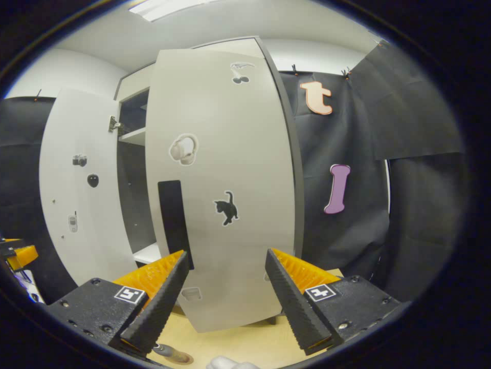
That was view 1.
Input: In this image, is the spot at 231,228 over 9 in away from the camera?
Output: yes
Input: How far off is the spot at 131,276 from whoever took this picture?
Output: The distance between the camera and the spot at 131,276 comes out to 3.0 in.
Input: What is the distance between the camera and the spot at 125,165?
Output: The distance between the camera and the spot at 125,165 comes out to 17.0 in.
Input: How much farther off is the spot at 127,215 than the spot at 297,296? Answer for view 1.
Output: The offset in depth of the spot at 127,215 relative to the spot at 297,296 is 13.7 in.
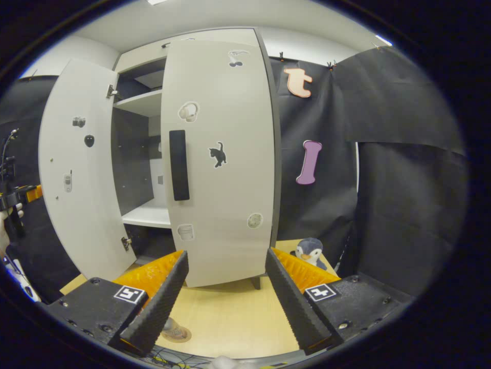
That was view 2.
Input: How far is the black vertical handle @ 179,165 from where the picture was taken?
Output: The range from the camera to the black vertical handle @ 179,165 is 10.3 in.
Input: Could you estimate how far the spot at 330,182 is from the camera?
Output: The camera is separated from the spot at 330,182 by 37.1 in.
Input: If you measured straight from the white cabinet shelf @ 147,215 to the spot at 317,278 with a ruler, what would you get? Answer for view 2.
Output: The straight-line distance between the white cabinet shelf @ 147,215 and the spot at 317,278 is 21.6 in.
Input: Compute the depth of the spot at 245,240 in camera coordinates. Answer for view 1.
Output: The spot at 245,240 has a depth from the camera of 11.2 in.
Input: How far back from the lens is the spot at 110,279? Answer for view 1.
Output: From the lens, the spot at 110,279 is about 10.5 in away.
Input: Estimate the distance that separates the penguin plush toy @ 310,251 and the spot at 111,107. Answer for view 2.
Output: Straight-line distance, the penguin plush toy @ 310,251 to the spot at 111,107: 34.5 in.
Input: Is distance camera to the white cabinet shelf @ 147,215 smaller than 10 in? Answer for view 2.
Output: no
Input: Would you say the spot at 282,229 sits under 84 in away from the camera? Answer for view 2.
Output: yes
